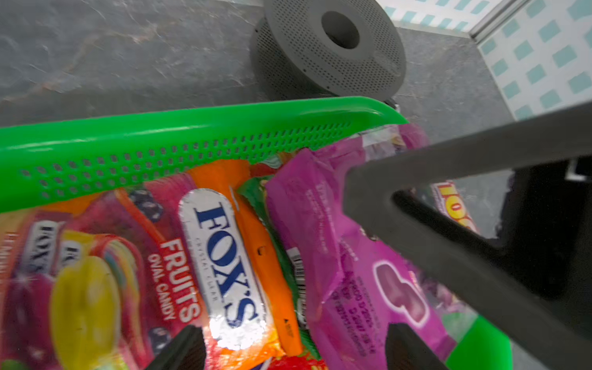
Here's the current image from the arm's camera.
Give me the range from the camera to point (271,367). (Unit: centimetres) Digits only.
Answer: 17.8
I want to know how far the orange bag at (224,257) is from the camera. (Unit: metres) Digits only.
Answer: 0.168
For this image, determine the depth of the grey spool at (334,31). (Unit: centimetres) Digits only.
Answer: 34.4
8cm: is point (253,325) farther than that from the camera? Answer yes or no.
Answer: yes
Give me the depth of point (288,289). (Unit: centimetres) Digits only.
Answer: 17.7
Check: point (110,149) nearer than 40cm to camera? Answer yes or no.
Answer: yes
